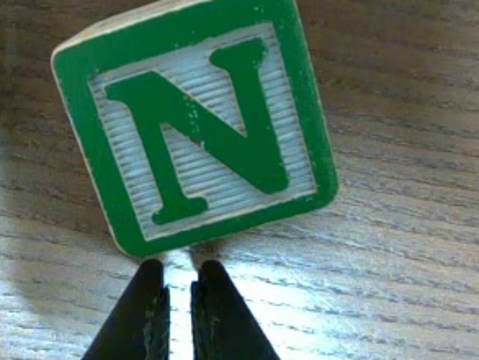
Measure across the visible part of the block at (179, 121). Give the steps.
Real size ~ 2.9 cm
Edge pixels: (82, 151), (314, 81)
Size in pixels = sqrt((314 - 82)**2 + (151 - 81)**2) = 242 px
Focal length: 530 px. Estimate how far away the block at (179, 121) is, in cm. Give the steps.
Distance from the camera = focal length * real size / size in pixels = 530 * 2.9 / 242 = 6.4 cm
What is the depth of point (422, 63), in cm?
9.3
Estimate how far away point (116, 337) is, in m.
0.068
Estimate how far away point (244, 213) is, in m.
0.068
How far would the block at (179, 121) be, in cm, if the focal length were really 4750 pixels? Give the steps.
Distance from the camera = focal length * real size / size in pixels = 4750 * 2.9 / 242 = 56.9 cm
